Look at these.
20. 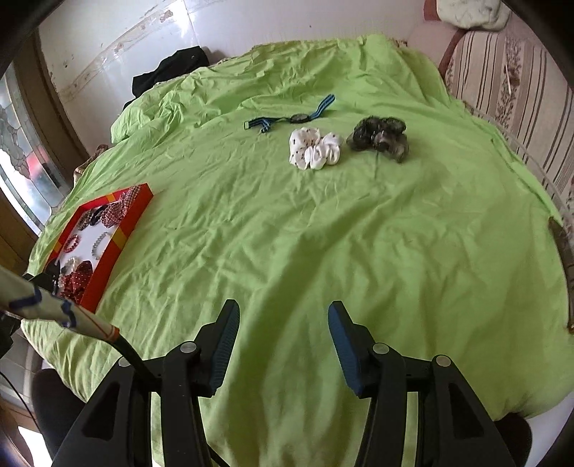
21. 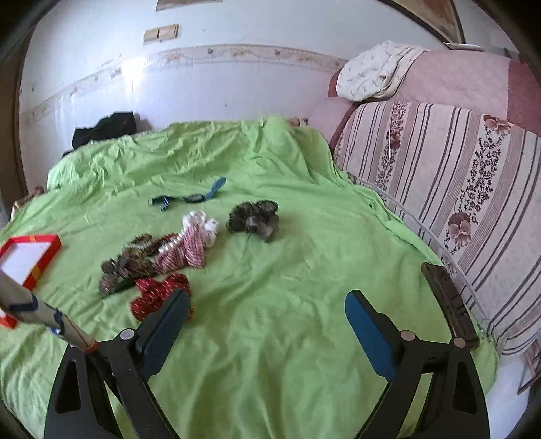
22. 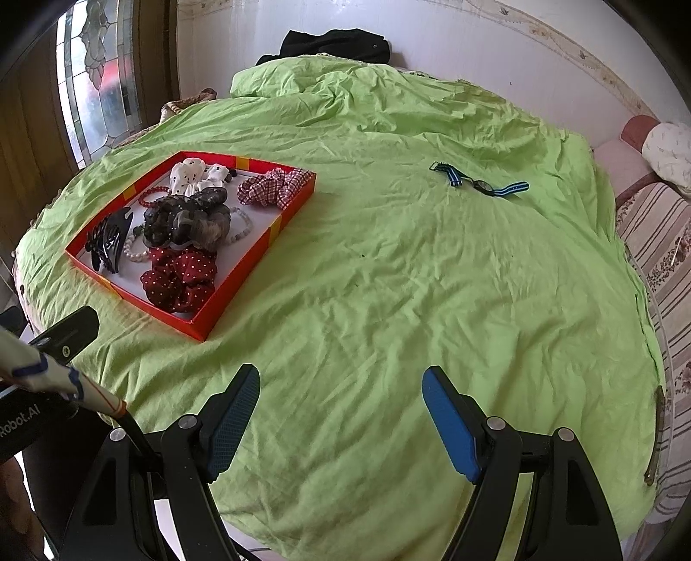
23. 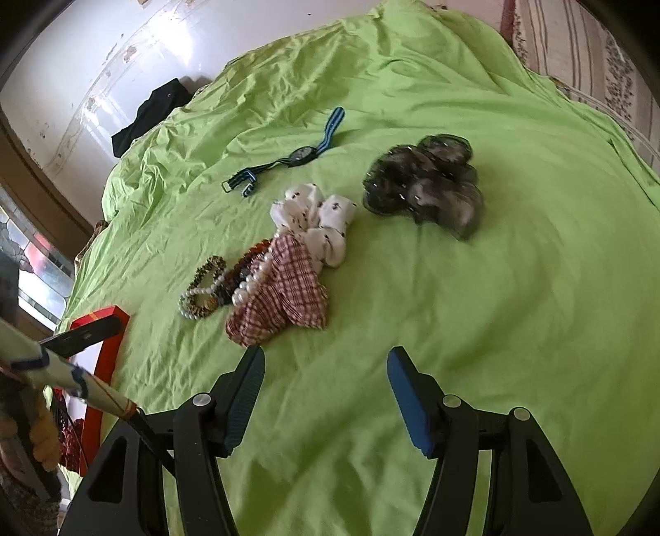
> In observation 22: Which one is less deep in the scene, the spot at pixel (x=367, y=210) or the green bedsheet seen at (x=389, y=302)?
The green bedsheet seen at (x=389, y=302)
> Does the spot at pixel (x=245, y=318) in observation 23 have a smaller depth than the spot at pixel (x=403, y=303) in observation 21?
Yes
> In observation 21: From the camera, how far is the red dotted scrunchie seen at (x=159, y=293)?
21 cm
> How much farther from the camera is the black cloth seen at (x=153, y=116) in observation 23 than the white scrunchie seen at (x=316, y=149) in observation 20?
18 cm
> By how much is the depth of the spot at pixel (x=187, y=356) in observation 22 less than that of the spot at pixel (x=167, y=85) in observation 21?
49 cm
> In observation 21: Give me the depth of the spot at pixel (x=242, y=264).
31 cm
